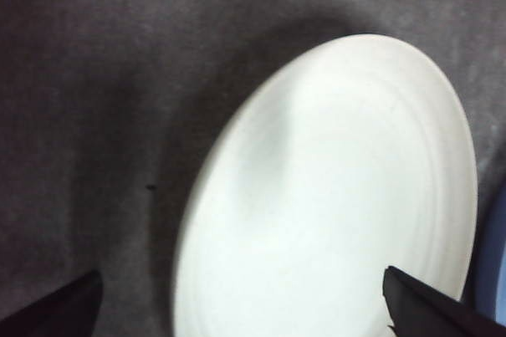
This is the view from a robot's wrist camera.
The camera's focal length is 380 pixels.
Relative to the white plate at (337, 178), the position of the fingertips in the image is lower.
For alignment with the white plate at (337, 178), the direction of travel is right.
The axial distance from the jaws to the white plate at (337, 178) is 8.3 centimeters.
